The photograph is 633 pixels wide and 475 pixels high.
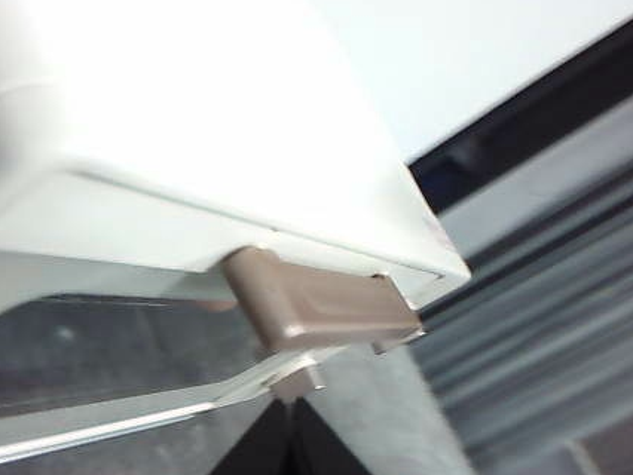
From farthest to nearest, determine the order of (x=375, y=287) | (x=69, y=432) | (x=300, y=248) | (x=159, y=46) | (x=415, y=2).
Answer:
(x=415, y=2) → (x=69, y=432) → (x=375, y=287) → (x=300, y=248) → (x=159, y=46)

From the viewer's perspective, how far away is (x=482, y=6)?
0.738 metres

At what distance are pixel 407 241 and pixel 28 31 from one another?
0.203 meters

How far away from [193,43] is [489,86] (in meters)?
0.726

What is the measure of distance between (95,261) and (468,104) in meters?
0.773

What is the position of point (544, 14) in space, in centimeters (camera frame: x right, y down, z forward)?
(25.9, -25.5, 79.0)

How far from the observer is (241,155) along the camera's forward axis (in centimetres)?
16.1

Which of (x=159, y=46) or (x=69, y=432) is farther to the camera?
(x=69, y=432)

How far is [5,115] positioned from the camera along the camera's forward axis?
0.096 metres

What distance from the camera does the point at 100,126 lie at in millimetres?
109

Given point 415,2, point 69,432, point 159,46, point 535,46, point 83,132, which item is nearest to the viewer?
point 83,132

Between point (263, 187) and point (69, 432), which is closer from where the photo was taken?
point (263, 187)

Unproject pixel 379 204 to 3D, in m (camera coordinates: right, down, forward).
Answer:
(0.026, -0.014, 0.278)

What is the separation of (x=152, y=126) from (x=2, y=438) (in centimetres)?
18.9

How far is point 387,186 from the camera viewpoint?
1.032 feet

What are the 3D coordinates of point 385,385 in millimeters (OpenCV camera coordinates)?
(85, 183, 834)

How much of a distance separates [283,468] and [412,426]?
77.3cm

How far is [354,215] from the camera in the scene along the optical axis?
22.8 centimetres

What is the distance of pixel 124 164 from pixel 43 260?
0.104 ft

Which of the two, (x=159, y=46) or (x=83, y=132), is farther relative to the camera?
(x=159, y=46)

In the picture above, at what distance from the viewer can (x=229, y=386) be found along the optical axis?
38.9 centimetres

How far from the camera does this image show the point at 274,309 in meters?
0.167

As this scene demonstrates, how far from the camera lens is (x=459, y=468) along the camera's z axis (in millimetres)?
907
